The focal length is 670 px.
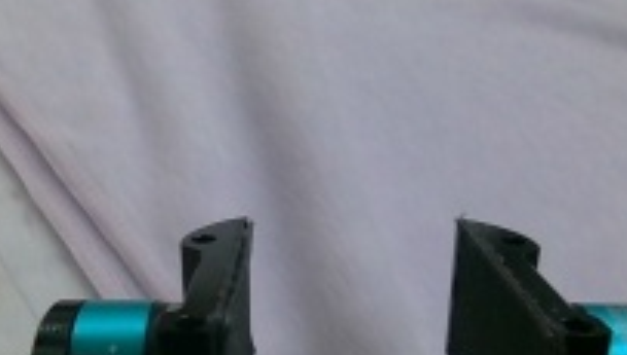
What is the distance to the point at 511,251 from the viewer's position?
94 millimetres

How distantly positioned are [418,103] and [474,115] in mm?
21

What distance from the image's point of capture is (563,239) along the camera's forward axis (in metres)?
0.209

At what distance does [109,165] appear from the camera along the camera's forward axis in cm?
18.4

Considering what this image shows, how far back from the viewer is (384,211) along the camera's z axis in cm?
19.7

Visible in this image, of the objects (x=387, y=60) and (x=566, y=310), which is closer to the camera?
(x=566, y=310)

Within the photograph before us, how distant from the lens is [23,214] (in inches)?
6.45

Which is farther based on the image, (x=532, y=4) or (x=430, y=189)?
(x=532, y=4)

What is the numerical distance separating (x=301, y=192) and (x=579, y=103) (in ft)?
0.454

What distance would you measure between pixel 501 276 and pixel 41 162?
135 mm

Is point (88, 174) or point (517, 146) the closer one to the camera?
point (88, 174)

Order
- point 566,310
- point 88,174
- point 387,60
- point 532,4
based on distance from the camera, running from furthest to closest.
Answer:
point 532,4, point 387,60, point 88,174, point 566,310

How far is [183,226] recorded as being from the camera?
17.4 cm

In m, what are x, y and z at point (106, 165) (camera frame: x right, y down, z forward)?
(-0.057, -0.003, 0.183)

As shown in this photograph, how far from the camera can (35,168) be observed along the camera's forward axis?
176 millimetres

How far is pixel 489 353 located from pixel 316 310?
7.9 centimetres

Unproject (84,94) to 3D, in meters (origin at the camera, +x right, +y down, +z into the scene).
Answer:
(-0.069, -0.025, 0.203)

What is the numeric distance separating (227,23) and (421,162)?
0.091 m

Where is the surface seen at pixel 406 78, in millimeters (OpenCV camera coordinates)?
(34, -36, 255)

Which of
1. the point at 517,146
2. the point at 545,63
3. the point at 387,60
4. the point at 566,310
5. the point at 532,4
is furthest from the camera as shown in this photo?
the point at 532,4

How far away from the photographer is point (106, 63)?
0.713 ft

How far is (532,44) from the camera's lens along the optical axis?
11.85 inches

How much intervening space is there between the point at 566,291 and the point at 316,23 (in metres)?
0.140
